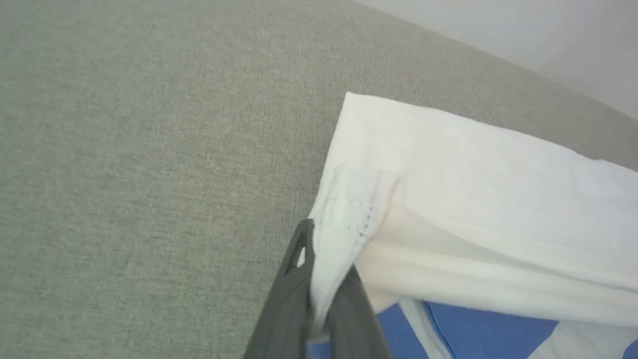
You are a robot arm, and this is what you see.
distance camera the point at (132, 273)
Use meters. 0.138 m.
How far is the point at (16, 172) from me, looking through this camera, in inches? 5.7 in.
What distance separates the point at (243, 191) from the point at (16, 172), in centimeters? 11.0 cm.
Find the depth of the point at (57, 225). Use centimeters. 13.9 cm.
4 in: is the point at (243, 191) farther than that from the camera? Yes.
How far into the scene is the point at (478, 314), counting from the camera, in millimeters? 167 mm.
